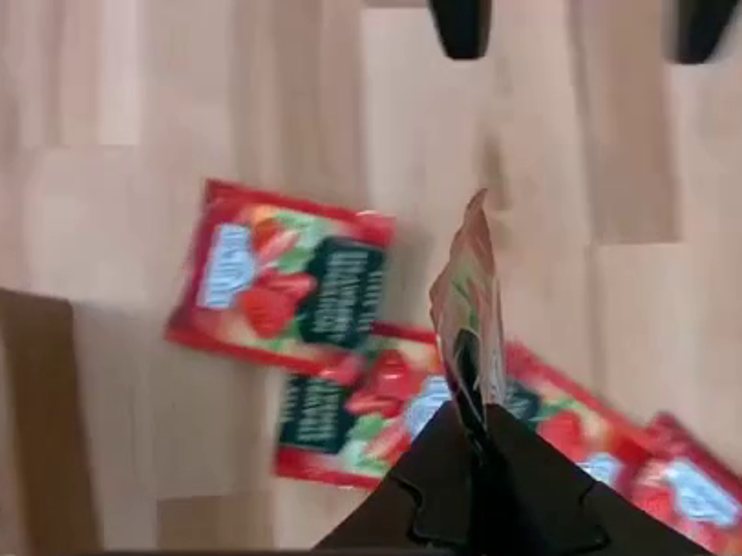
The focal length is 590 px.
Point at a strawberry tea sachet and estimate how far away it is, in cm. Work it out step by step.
Location: (282, 297)
Endpoints: (191, 257), (378, 303)
Size in pixels = √((378 − 191)² + (303 − 257)²) = 193 px
Real size ≈ 7.3 cm
Distance from the camera = focal length × real size ÷ size in pixels = 590 × 7.3 ÷ 193 = 22.3 cm
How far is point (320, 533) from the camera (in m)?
0.230
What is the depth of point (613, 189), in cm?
24.9
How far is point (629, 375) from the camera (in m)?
0.246
